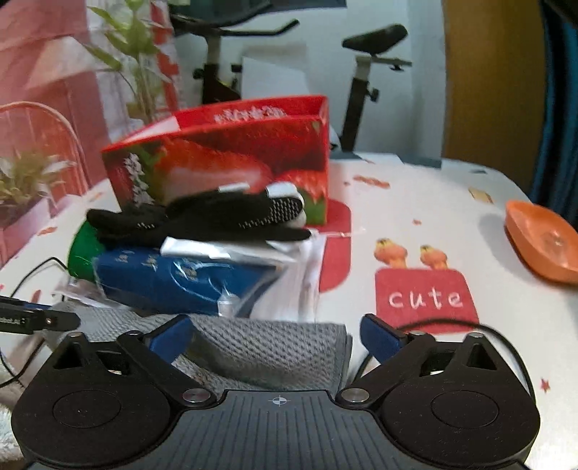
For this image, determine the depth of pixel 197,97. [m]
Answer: 0.984 m
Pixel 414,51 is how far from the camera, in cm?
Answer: 78.4 cm
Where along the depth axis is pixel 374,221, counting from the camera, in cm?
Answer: 31.7 cm
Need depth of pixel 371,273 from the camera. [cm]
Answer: 24.9 cm
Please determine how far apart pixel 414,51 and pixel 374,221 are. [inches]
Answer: 40.9 in
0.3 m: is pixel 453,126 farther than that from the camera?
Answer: Yes
